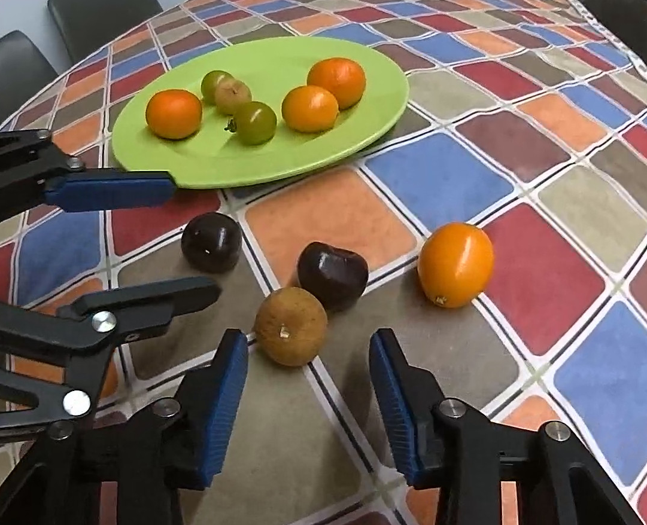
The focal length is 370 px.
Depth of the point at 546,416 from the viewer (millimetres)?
About 117 millimetres from the camera.
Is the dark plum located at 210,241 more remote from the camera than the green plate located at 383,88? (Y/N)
N
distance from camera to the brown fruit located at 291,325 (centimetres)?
Looks like 12.5 centimetres.
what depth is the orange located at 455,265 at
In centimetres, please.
Estimated at 13.5 centimetres.
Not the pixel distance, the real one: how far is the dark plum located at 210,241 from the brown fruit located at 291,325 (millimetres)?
Close to 59 millimetres.
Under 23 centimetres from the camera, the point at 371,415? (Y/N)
Y
